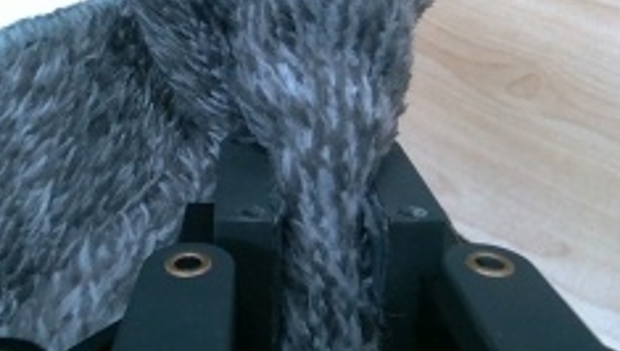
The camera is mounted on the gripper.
From where the camera is, is the grey cloth at (280, 62) the more distant one compared to the surface at (484, 159)? (Y/N)
N
Let me know the depth of the surface at (294, 286).
81 mm
The surface at (402, 283) is how far from the camera?
80 mm
Depth estimate for the surface at (410, 207), please.
80 mm
Compute the depth of the surface at (320, 154) in camera coordinates.
82 mm
